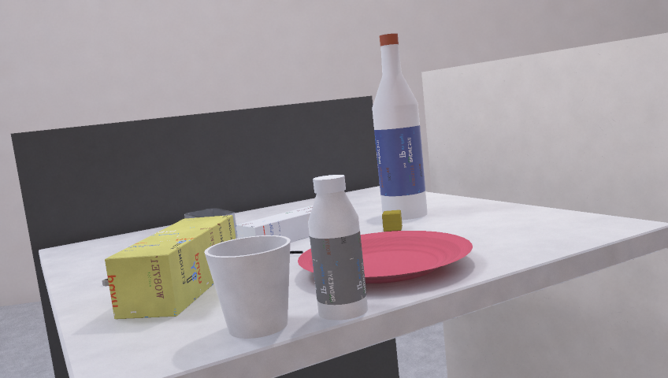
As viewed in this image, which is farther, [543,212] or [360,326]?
[543,212]

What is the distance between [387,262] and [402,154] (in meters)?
0.288

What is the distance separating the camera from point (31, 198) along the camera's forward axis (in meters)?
1.074

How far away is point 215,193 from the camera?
123.3 cm

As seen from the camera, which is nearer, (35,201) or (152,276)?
(152,276)

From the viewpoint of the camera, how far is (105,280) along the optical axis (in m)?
0.776

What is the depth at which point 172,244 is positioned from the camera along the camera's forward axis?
66.3 cm

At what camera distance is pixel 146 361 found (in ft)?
1.691

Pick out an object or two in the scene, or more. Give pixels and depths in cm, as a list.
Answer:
- plate [403,254]: 75.7 cm
- box [165,268]: 61.9 cm
- bottle [336,251]: 55.5 cm

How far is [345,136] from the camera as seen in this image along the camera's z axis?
1367 millimetres

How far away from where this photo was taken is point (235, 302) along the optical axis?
1.756 feet

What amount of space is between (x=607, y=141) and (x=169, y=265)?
77.2cm

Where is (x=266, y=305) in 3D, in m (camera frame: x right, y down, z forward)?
(-0.060, 0.104, 0.538)

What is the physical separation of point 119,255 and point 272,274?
0.200 metres

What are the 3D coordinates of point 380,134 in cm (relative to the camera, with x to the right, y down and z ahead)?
(7.6, -8.9, 98.2)

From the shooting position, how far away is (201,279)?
27.33 inches

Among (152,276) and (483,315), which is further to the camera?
(483,315)

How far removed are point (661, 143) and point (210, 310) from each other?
740mm
